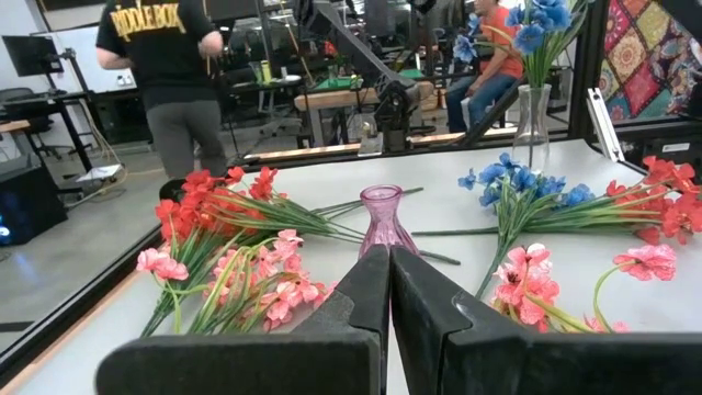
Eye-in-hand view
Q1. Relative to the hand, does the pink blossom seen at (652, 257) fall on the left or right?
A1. right

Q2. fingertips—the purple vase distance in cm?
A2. 20.6

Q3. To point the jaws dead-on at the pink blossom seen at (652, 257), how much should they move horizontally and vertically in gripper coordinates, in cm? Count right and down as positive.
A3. (21.3, 7.5)

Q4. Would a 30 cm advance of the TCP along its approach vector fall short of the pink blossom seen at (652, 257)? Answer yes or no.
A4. no

